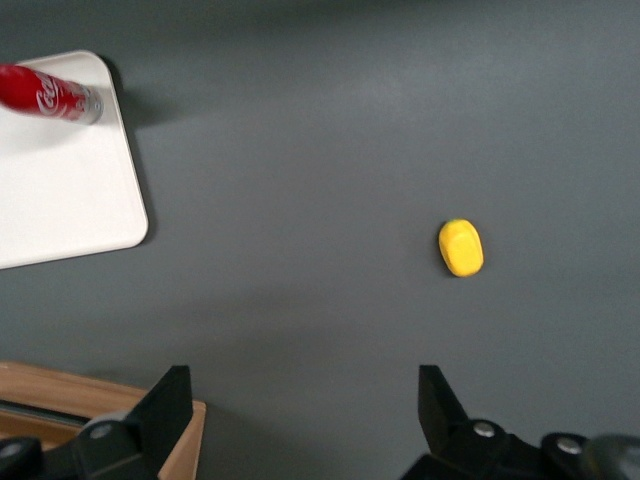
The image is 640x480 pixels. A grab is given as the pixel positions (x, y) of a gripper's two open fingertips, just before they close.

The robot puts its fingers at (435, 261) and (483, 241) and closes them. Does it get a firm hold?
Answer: Yes

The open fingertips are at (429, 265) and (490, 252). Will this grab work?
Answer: Yes

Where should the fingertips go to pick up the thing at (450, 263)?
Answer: [[432, 251], [481, 238]]

